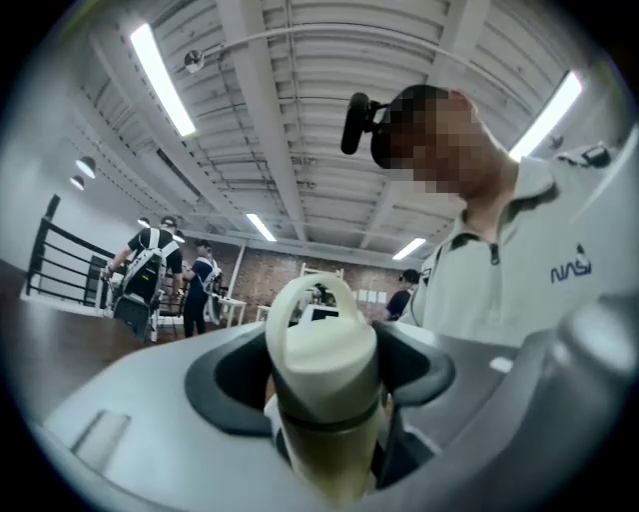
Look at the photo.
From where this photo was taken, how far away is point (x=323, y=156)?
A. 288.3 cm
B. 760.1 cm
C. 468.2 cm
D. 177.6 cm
D
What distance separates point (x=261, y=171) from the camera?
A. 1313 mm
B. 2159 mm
B
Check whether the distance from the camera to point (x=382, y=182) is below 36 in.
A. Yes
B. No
B
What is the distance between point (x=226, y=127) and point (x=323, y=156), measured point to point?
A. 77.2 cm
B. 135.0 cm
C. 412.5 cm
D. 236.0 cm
B
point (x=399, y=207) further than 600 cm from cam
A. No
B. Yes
A
